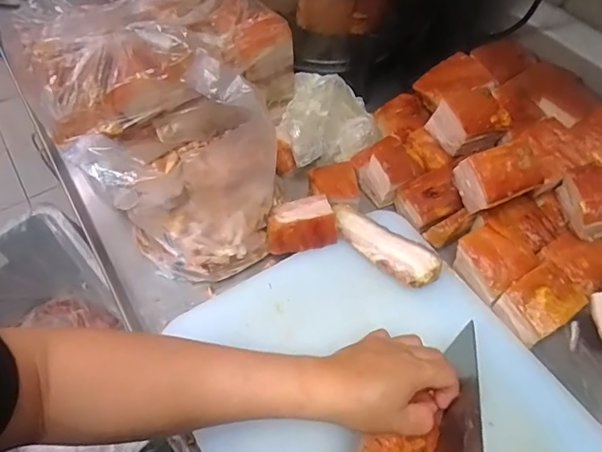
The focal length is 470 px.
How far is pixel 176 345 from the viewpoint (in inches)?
14.74

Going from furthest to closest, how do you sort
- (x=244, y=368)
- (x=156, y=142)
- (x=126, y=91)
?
(x=156, y=142) > (x=126, y=91) > (x=244, y=368)

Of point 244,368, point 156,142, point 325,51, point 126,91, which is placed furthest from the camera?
point 325,51

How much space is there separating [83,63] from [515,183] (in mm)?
514

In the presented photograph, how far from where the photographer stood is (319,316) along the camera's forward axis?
530mm

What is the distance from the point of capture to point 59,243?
3.124ft

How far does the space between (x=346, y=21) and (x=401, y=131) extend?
7.32 inches

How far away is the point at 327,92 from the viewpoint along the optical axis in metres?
0.649

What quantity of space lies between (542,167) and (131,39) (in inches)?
20.26

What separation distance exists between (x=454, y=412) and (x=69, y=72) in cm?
54.4

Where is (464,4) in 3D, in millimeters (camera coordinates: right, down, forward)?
(265, -360, 756)

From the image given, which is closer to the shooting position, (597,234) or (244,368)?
(244,368)

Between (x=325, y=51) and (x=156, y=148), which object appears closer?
(x=156, y=148)

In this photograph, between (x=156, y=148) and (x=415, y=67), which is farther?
(x=415, y=67)

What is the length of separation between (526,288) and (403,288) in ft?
0.449

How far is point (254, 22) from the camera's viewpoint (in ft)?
2.035

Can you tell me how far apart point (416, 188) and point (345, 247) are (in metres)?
0.127

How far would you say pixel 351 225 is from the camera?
581 mm

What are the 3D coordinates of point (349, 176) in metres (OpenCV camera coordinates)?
(0.064, -0.065, 0.616)

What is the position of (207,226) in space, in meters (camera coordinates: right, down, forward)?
(-0.108, 0.000, 0.542)

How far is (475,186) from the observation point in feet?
1.821

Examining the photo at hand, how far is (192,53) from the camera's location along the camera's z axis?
1.684 ft

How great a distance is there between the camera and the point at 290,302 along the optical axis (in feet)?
1.763
